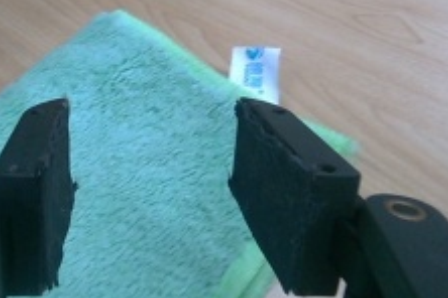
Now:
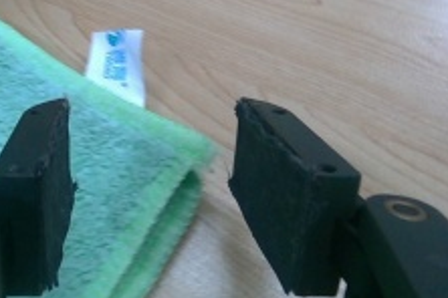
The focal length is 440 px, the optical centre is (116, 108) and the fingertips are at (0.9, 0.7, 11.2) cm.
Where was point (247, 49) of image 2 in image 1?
[358, 74]
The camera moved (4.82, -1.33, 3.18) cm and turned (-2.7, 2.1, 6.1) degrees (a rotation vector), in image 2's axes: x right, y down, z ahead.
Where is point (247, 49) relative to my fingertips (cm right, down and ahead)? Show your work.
In image 1: (358, 74)
Lens distortion: small
Without the rotation = (358, 74) rotated by (2.7, -2.1, -6.1) degrees = (333, 30)
Parallax in x = 333 − 247 = 86 px
Pixels from centre = 333 − 116 = 217 px
Depth = (focal length × move right − pixels from centre × move ahead) ÷ parallax = (440 × 4.82 − 217 × 3.18) ÷ 86 = (2120.8 − 690.06) ÷ 86 = 1430.74 ÷ 86 = 16.6 cm
Right of the camera = (x − centre x) × depth ÷ focal length = (247 − 116) × 16.6 ÷ 440 = 4.9 cm
Down from the camera = (y − centre y) × depth ÷ focal length = (49 − 108) × 16.6 ÷ 440 = -2.2 cm
From the fingertips = (right, down, depth) − fingertips = (4.9, -2.2, 16.6) − (0.9, 0.7, 11.2) = (4.0, -2.9, 5.4) cm
Between the fingers? no
